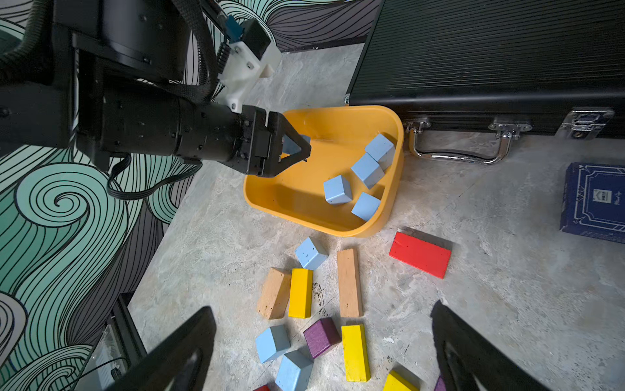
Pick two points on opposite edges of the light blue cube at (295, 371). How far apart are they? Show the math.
Actual size ≈ 3.8 cm
Edges: (279, 367), (309, 376)
Apparent size = √((309 − 279)² + (376 − 367)²) = 31 px
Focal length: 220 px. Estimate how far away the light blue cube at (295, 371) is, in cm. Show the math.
Depth = focal length × actual size / apparent size = 220 × 3.8 / 31 = 27.0 cm
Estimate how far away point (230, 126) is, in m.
0.22
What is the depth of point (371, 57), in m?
0.32
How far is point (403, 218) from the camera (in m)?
0.28
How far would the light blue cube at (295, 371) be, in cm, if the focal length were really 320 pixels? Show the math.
Depth = focal length × actual size / apparent size = 320 × 3.8 / 31 = 39.2 cm
